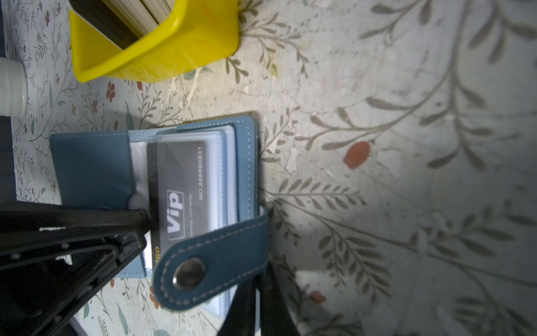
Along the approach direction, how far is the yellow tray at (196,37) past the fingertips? 2.5 cm
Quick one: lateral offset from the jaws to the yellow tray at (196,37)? left 2.6 cm
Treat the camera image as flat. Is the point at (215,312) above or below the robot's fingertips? below
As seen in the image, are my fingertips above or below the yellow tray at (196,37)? below
